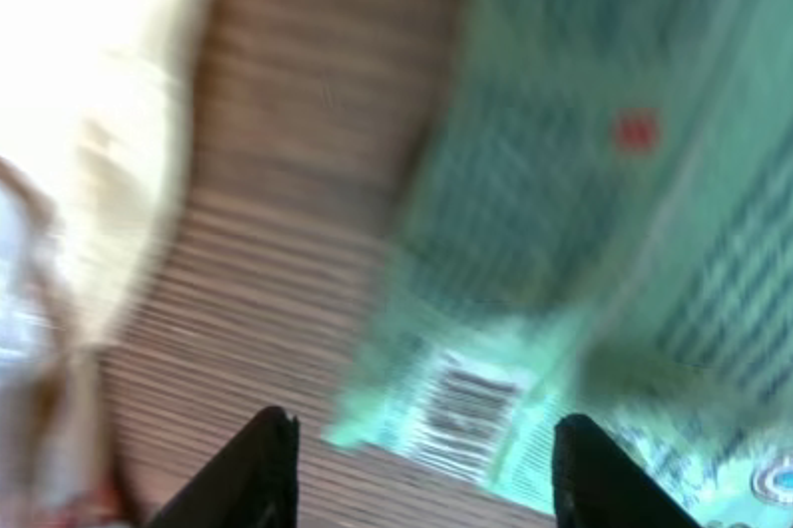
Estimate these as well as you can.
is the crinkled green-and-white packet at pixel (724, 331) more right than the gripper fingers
yes
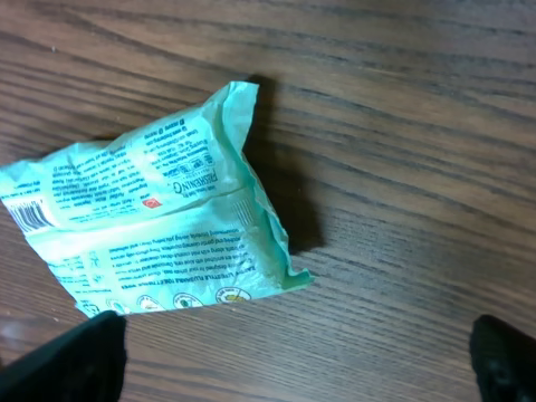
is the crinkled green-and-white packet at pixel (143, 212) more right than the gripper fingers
no
